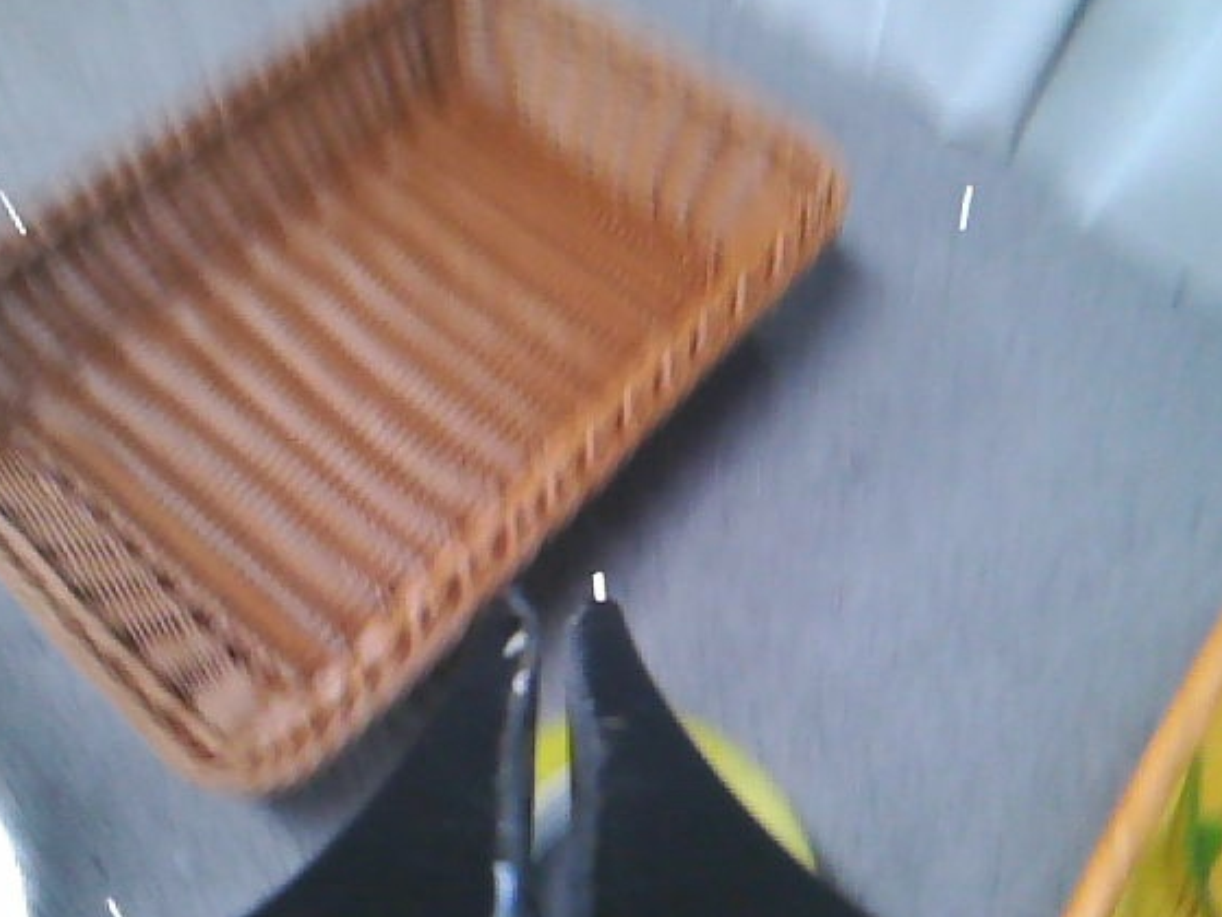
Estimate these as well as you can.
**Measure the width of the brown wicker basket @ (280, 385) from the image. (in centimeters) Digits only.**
33.5

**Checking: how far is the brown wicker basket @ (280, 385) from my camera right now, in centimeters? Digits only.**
45.2

